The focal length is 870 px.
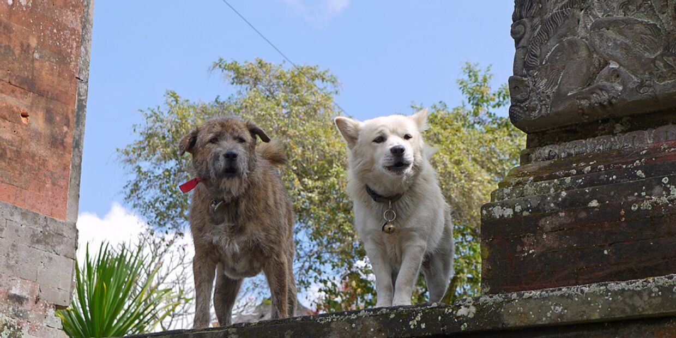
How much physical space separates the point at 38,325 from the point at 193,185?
4.46 m

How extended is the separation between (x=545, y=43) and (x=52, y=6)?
7736 millimetres

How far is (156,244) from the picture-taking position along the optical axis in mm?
17688

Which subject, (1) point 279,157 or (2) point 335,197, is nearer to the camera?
(1) point 279,157

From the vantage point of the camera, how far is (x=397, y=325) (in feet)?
10.8

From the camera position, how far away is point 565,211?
3.54 metres

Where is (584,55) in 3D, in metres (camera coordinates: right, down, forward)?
(1.09, -0.51, 3.88)

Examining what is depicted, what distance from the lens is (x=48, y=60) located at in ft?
33.3

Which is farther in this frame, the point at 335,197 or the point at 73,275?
the point at 335,197

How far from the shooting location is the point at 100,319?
33.4 feet

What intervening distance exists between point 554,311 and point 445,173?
1323 cm

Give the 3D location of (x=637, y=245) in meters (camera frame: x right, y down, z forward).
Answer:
(1.14, 0.29, 3.33)

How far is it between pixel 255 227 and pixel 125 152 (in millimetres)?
12721

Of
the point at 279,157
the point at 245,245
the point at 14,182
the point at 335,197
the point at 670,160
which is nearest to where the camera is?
the point at 670,160

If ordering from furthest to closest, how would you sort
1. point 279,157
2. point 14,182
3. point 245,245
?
point 14,182
point 279,157
point 245,245

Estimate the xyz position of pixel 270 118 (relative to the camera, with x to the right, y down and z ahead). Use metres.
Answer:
(-1.30, -0.99, 16.88)

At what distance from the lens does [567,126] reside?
3930mm

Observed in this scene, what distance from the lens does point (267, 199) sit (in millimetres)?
6113

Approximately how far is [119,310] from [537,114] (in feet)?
24.7

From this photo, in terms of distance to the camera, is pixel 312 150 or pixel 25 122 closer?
pixel 25 122

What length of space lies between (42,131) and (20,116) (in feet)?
1.11

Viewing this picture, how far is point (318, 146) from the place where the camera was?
16.7 metres

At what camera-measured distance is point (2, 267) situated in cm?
916
